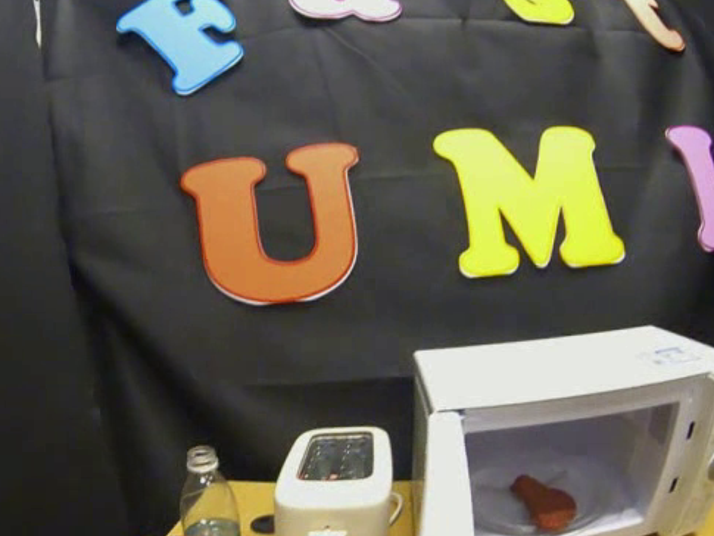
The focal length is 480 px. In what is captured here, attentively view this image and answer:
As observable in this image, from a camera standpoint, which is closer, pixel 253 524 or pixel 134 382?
pixel 253 524

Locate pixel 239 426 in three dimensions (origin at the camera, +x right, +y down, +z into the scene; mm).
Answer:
(-186, 299, 725)

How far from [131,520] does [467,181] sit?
95.0 cm

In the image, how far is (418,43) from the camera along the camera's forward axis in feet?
2.697

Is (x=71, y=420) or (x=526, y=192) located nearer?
(x=71, y=420)

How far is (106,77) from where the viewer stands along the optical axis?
30.43 inches

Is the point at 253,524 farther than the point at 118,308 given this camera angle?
No

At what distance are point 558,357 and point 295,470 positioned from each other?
34.8 centimetres

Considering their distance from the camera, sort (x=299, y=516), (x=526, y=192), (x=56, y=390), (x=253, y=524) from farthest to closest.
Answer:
1. (x=526, y=192)
2. (x=56, y=390)
3. (x=253, y=524)
4. (x=299, y=516)

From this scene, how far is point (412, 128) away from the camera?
0.809 metres

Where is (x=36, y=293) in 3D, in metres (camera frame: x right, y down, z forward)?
(-0.505, 0.035, 0.623)

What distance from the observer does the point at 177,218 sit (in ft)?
2.503

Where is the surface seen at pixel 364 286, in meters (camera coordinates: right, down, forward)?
(0.013, 0.033, 0.777)

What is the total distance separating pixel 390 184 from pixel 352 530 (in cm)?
60.2

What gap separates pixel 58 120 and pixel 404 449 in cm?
92.5

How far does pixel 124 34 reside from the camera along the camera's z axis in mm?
802

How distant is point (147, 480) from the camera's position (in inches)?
28.60

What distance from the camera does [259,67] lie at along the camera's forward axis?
80.6cm

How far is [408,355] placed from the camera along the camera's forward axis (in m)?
0.769

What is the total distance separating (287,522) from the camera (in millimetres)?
383

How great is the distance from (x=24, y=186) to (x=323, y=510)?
71.8 cm

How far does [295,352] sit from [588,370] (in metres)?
0.467

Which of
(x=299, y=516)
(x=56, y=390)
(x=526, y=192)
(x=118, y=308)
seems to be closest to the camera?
(x=299, y=516)
